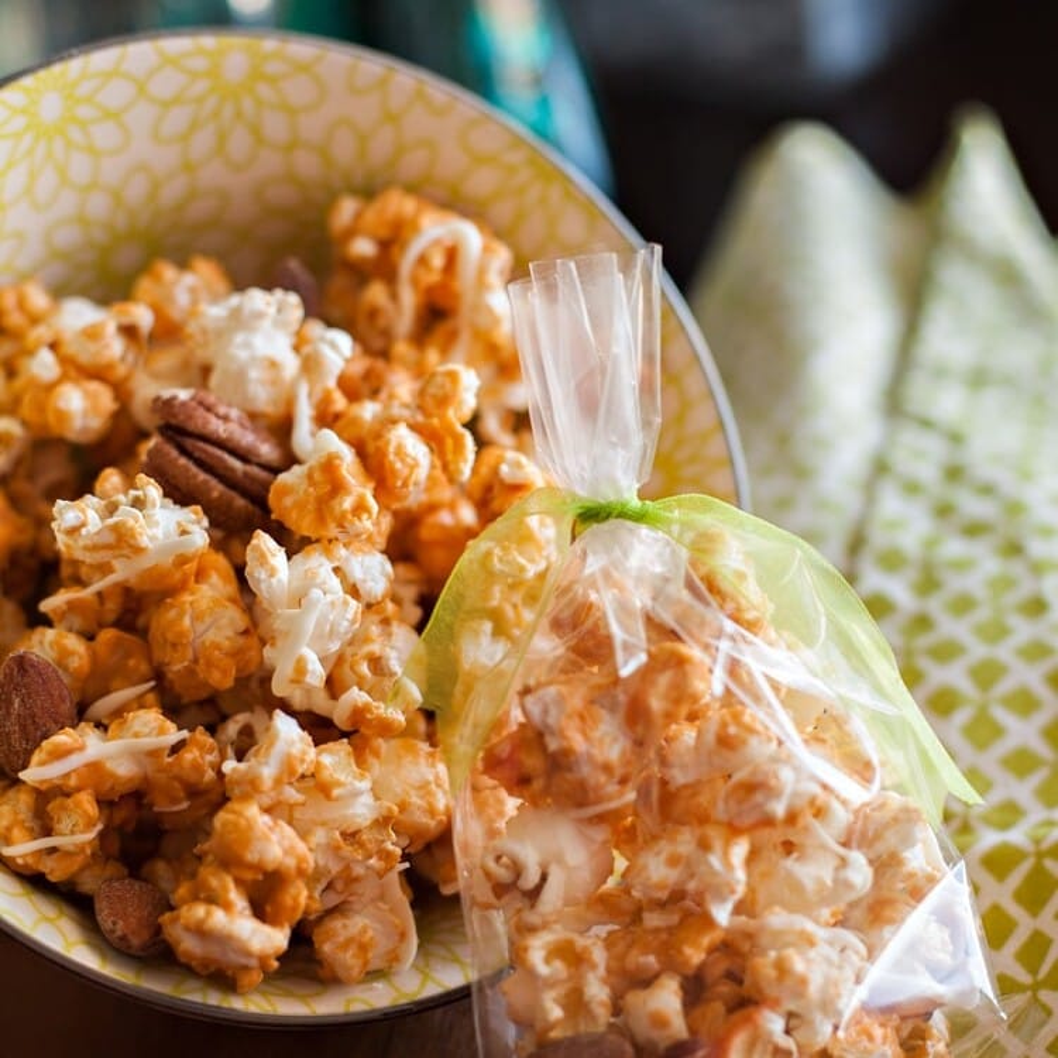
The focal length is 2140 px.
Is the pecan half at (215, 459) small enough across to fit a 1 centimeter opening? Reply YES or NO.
NO
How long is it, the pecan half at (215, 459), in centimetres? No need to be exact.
4
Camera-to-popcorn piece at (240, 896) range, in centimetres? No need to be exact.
42
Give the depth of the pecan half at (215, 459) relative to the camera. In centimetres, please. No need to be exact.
46
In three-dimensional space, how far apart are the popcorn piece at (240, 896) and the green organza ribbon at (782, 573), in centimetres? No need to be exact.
13
